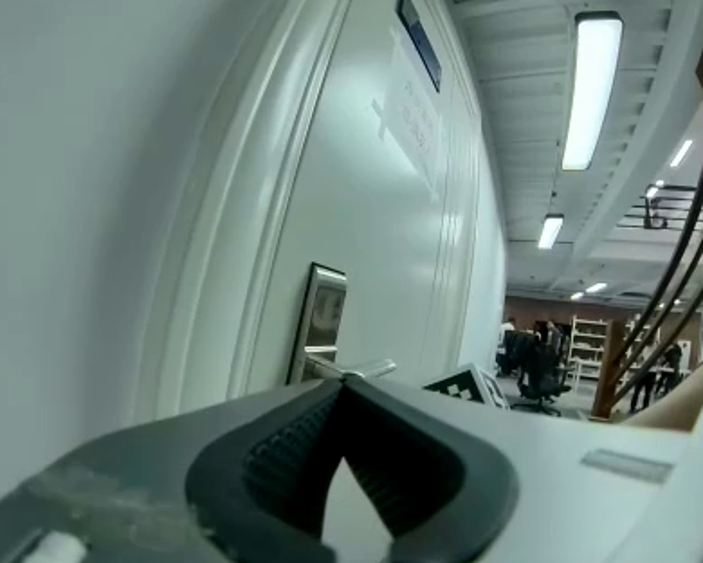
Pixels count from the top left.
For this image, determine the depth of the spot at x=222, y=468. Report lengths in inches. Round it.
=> 2 inches
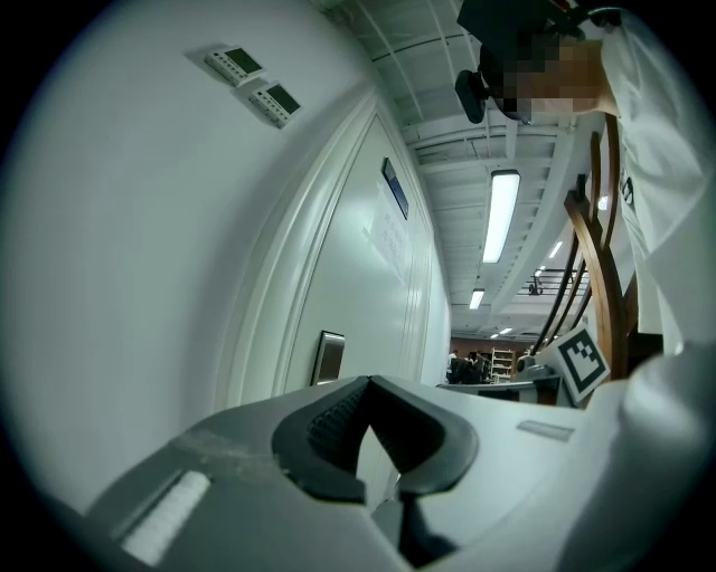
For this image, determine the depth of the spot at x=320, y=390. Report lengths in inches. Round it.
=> 3 inches
